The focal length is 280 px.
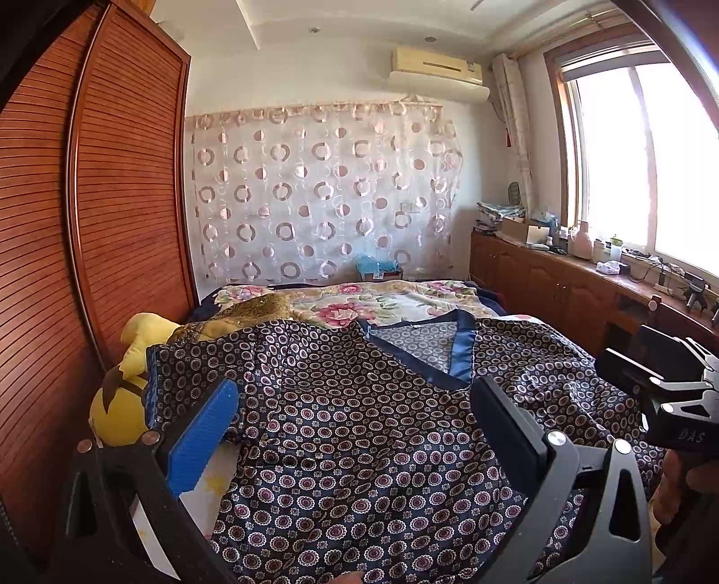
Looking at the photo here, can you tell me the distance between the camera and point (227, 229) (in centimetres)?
200.5

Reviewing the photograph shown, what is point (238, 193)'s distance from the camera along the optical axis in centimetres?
191.4

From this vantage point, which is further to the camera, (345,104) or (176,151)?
(345,104)

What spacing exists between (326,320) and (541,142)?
2.052 meters

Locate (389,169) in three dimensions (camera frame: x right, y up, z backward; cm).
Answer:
(28.5, 103.2, -196.3)

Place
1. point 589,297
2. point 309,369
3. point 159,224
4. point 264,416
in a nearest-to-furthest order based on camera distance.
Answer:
point 264,416, point 309,369, point 159,224, point 589,297

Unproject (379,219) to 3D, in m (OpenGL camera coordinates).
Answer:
(0.211, 0.654, -2.106)

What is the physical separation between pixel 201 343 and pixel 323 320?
0.839 m

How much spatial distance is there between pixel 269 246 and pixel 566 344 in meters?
2.062

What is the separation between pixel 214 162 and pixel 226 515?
90.06 inches

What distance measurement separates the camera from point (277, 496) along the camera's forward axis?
0.661 ft

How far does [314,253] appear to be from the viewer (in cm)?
214.8

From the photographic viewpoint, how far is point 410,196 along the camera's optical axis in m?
2.048

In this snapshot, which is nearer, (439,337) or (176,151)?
(439,337)

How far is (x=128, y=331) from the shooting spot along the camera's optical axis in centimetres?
48.4

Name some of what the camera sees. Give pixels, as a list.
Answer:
- yellow plush toy (121,404)
- wooden wardrobe (112,224)

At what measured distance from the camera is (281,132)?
1778 millimetres

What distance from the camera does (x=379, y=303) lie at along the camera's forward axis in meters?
1.334
